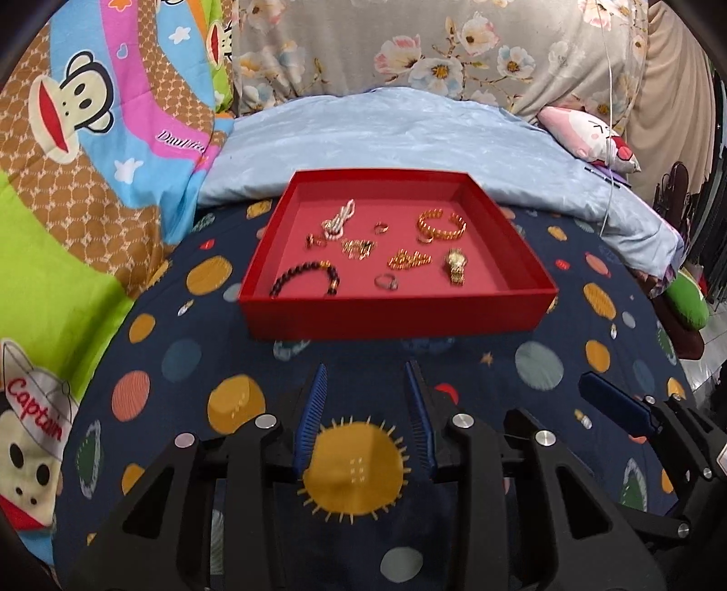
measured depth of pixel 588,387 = 0.115 m.
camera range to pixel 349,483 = 0.139 m.
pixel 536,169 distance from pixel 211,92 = 0.798 m.
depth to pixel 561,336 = 0.211 m.
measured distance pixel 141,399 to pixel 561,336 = 0.373 m.
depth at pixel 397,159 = 0.415 m.
